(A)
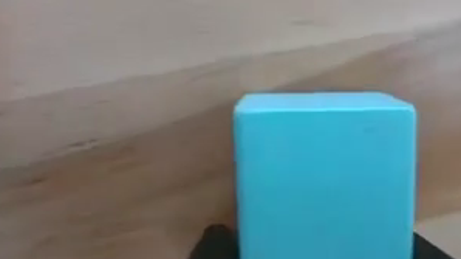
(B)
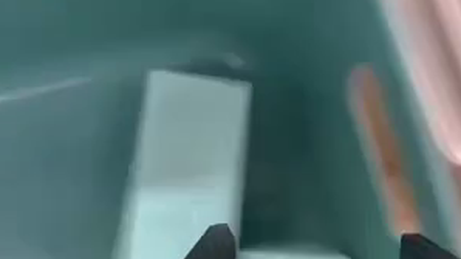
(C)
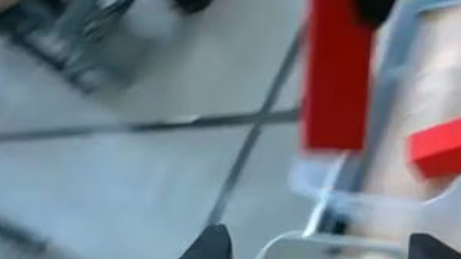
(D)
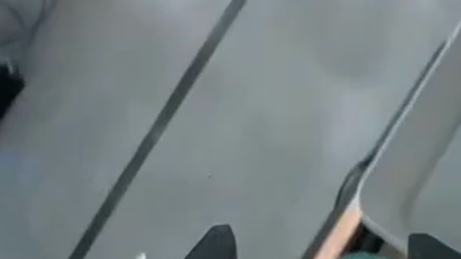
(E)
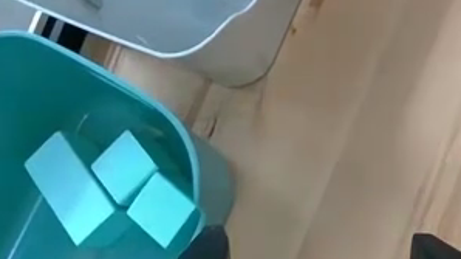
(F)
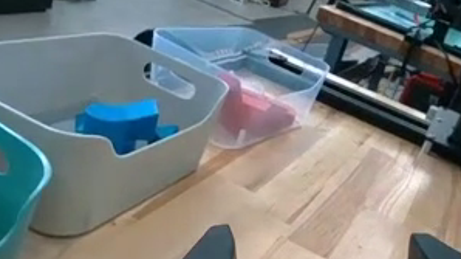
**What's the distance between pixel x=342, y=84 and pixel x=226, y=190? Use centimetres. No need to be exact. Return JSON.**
{"estimate_cm": 42}

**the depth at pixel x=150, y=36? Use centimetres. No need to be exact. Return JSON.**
{"estimate_cm": 60}

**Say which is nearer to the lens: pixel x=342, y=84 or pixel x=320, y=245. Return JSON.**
{"estimate": "pixel x=320, y=245"}

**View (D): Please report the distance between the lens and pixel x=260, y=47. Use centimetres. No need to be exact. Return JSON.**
{"estimate_cm": 182}

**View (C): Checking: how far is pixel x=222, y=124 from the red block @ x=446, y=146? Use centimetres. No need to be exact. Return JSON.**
{"estimate_cm": 212}

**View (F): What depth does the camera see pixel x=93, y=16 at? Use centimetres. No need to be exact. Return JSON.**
{"estimate_cm": 362}

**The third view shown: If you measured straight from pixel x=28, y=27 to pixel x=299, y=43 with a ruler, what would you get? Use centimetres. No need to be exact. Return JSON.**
{"estimate_cm": 227}

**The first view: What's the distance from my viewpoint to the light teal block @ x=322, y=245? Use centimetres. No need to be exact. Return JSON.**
{"estimate_cm": 8}

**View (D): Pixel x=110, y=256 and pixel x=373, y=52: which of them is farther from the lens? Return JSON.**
{"estimate": "pixel x=110, y=256"}

